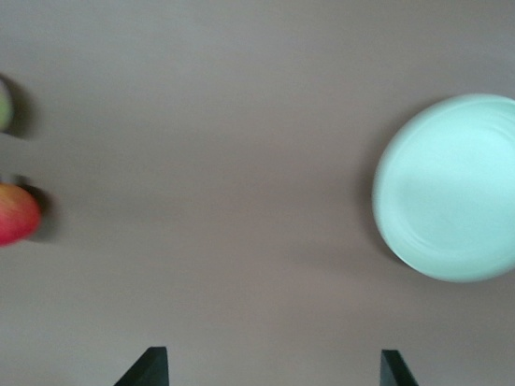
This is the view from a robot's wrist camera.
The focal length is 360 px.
### which way does the red fruit at <20, 209> need to move to get to the green plate at <472, 182>? left or right?
Right.

### Would 16 centimeters of travel straight ahead put the fingertips further forward than the green plate at <472, 182>?
No.

### Would the fingertips undershoot the level of the red fruit at <20, 209> were the gripper moved 21 centimeters forward along its axis?
Yes.

